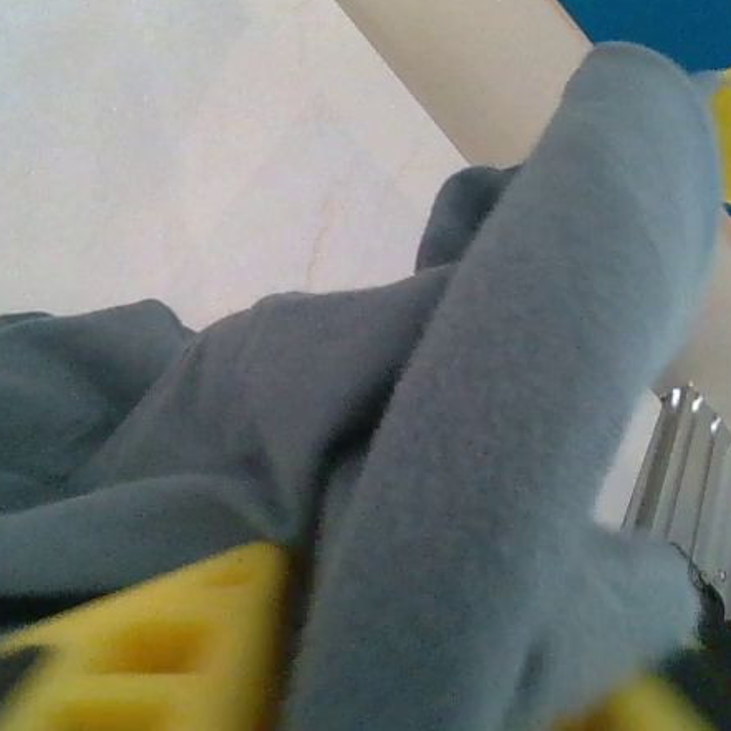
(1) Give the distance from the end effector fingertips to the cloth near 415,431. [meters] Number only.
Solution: 0.035
